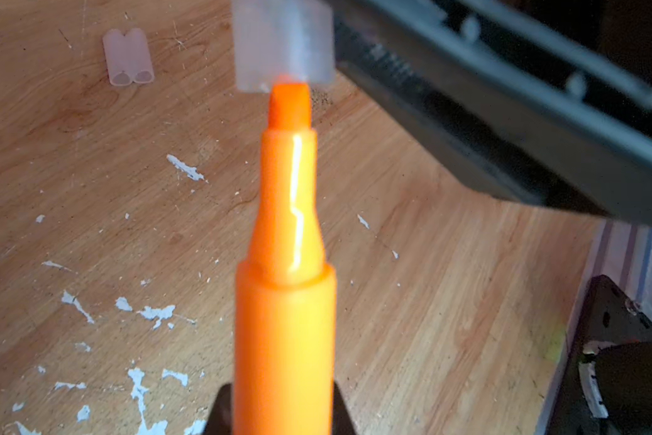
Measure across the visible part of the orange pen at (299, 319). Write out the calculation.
Actual size ≈ 1.5 cm
Edges: (236, 318), (334, 321)
Size in pixels = √((334 - 236)² + (321 - 318)²) = 98 px
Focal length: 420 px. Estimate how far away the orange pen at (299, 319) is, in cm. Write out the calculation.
Depth = focal length × actual size / size in pixels = 420 × 1.5 / 98 = 6.4 cm
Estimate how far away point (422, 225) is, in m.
0.35
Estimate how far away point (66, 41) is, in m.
0.30
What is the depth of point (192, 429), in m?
0.23
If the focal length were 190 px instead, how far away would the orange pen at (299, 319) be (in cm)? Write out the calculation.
Depth = focal length × actual size / size in pixels = 190 × 1.5 / 98 = 2.9 cm
